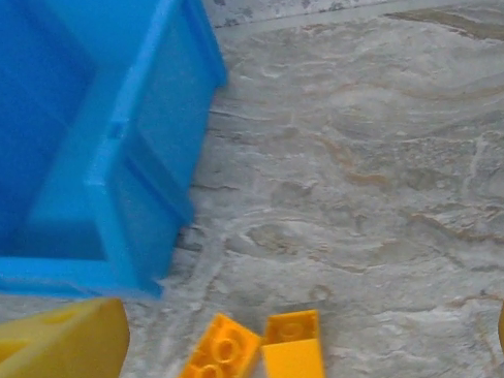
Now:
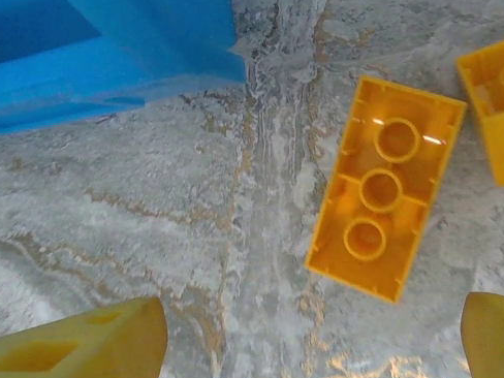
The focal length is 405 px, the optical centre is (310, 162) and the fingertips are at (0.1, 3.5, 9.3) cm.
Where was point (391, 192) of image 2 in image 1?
out of view
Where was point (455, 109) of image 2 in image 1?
[256, 340]
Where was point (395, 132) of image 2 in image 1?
[225, 346]
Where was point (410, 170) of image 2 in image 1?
[228, 371]
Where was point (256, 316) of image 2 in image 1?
out of view
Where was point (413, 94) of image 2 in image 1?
[239, 327]
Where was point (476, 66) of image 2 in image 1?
[275, 322]
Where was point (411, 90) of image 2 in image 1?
[239, 325]
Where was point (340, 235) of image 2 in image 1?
out of view
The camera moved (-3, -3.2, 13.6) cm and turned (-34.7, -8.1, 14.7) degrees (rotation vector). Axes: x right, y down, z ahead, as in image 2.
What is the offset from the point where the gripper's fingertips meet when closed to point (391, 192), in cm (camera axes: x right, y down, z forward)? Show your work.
In image 1: out of view, so can't triangulate
Depth by eye ≈ 12.9 cm
Right of the camera = (x − centre x) × depth ÷ focal length = (391 − 310) × 12.9 ÷ 405 = 2.6 cm
Down from the camera = (y − centre y) × depth ÷ focal length = (192 − 162) × 12.9 ÷ 405 = 1.0 cm
Offset = (right, down, depth) − fingertips = (2.6, 1.0, 12.9) − (0.1, 3.5, 9.3) = (2.5, -2.5, 3.6) cm
Between the fingers? no
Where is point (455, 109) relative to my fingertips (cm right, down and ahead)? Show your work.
In image 1: (256, 340)
Lens distortion: small
Without the rotation = (256, 340) rotated by (34.7, 8.1, -14.7) degrees = (329, 85)
Parallax in x = 329 − 455 = -126 px
Pixels from centre = 329 − 310 = 19 px
Depth = (focal length × move right − pixels from centre × move ahead) ÷ parallax = (405 × (-3) − 19 × 13.6) ÷ (-126) = (-1215 − 258.4) ÷ (-126) = -1473.4 ÷ (-126) = 11.7 cm
Right of the camera = (x − centre x) × depth ÷ focal length = (455 − 310) × 11.7 ÷ 405 = 4.2 cm
Down from the camera = (y − centre y) × depth ÷ focal length = (109 − 162) × 11.7 ÷ 405 = -1.5 cm
Offset = (right, down, depth) − fingertips = (4.2, -1.5, 11.7) − (0.1, 3.5, 9.3) = (4.1, -5.0, 2.4) cm
Between the fingers? no
